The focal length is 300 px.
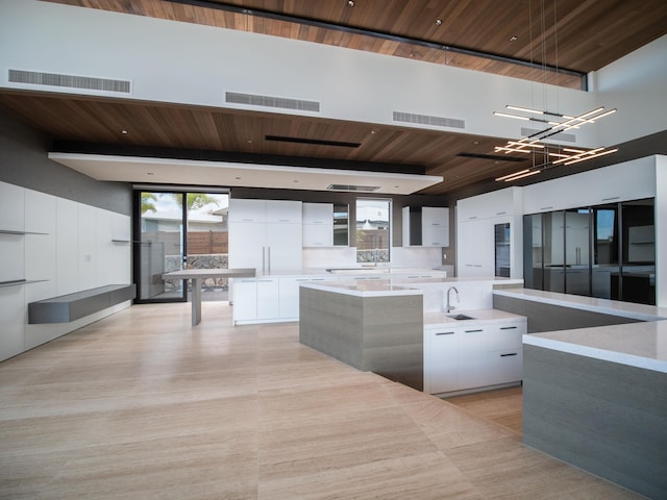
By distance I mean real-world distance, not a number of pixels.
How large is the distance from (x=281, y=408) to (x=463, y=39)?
4.35 m

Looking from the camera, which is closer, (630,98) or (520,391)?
(520,391)

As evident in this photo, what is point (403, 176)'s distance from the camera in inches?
213

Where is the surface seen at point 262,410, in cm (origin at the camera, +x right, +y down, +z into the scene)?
(-48, 108, 203)

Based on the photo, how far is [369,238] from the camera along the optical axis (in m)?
7.60

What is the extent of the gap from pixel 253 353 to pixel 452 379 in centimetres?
205

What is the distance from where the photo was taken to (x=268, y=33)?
349cm

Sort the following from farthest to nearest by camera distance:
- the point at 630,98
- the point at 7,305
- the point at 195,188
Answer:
the point at 195,188, the point at 630,98, the point at 7,305

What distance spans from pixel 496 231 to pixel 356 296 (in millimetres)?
4555

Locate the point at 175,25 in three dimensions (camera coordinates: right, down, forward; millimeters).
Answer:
(-1525, -2170, 2924)

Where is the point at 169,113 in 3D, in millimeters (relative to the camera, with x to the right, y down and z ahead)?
(-1786, -1491, 3293)

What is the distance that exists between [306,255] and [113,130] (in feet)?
13.9

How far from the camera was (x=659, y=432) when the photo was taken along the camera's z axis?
113 cm

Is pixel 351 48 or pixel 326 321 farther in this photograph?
pixel 351 48

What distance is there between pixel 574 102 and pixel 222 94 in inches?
184

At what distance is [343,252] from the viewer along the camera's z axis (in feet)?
24.2

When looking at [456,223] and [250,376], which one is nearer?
[250,376]

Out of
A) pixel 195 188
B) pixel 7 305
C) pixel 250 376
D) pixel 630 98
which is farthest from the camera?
pixel 195 188

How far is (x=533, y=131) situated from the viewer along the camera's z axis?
408 centimetres

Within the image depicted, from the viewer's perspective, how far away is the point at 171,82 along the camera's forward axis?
9.57ft

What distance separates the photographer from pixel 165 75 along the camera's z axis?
2.90m

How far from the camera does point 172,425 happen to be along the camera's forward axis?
6.15ft

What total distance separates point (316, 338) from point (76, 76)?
3.34 metres
